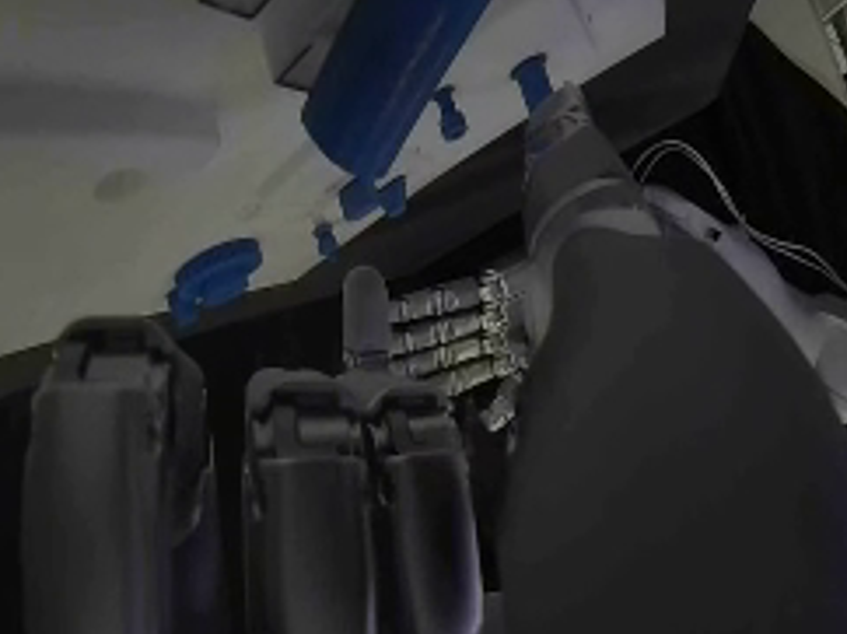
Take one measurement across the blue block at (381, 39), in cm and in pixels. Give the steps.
Real size ≈ 3.1 cm
Endpoints: (345, 18), (444, 78)
Size in pixels = √((444 − 345)² + (78 − 18)²) = 116 px
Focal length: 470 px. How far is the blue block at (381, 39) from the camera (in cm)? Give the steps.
Depth = focal length × real size / size in pixels = 470 × 3.1 / 116 = 12.6 cm
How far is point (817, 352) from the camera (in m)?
0.44
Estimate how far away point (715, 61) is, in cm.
40.2
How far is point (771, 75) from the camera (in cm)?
101.6
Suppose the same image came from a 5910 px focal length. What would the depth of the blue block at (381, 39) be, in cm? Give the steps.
Depth = focal length × real size / size in pixels = 5910 × 3.1 / 116 = 157.9 cm
